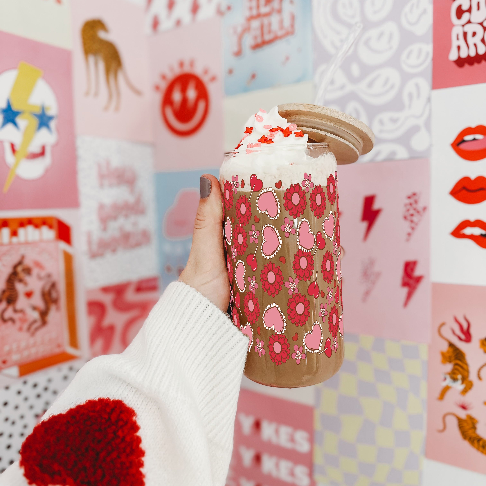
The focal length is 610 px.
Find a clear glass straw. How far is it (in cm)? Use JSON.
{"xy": [337, 61], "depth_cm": 39.8}
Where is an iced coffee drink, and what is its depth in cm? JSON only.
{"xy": [284, 252], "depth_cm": 35.1}
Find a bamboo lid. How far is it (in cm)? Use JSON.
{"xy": [331, 129], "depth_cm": 35.4}
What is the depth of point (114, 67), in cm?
57.2
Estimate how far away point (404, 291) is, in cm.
46.7
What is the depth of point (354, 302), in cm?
49.0
